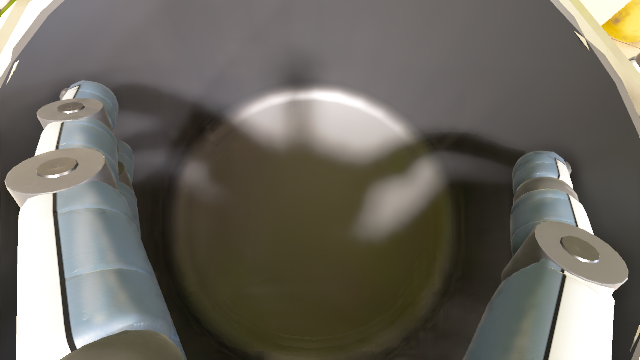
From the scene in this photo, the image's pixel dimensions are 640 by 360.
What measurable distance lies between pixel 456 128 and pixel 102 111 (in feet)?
0.589

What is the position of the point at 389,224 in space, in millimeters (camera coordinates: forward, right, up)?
(208, 48, -31)

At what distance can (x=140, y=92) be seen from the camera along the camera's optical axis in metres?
0.147

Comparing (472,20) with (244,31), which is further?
(244,31)

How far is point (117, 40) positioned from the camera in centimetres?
12.3

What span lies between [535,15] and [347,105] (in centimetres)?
13.1

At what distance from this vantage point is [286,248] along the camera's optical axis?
0.199 meters

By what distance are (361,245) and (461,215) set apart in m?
0.069

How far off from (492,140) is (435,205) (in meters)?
0.065

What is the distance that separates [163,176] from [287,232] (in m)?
0.086

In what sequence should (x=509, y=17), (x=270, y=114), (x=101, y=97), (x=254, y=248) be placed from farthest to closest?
1. (x=270, y=114)
2. (x=254, y=248)
3. (x=509, y=17)
4. (x=101, y=97)

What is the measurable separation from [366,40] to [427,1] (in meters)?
0.044

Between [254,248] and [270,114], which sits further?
[270,114]

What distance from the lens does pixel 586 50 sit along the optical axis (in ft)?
0.357

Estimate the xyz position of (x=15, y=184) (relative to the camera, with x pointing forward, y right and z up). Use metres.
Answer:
(0.061, -0.061, -0.001)

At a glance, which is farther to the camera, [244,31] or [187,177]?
[187,177]

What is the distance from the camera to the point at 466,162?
0.190 metres

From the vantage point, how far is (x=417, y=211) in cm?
21.2

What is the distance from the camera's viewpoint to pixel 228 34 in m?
0.166

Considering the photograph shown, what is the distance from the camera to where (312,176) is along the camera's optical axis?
8.46 inches

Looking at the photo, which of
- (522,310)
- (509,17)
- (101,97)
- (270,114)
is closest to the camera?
(522,310)

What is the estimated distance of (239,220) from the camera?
20.3cm

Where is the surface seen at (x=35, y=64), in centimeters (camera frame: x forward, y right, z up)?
(9.8, -9.2, 3.8)
